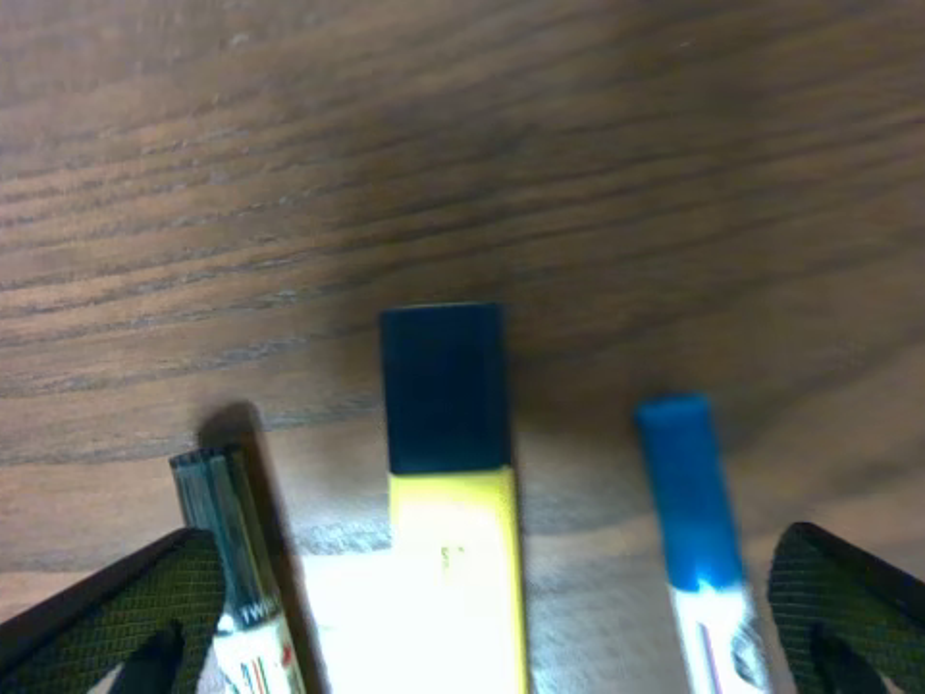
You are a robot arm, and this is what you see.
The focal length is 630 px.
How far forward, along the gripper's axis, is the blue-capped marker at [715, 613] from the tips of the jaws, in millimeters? 19 millimeters
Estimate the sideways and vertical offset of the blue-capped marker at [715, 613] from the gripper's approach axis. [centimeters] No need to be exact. 5 centimeters to the right, 3 centimeters down
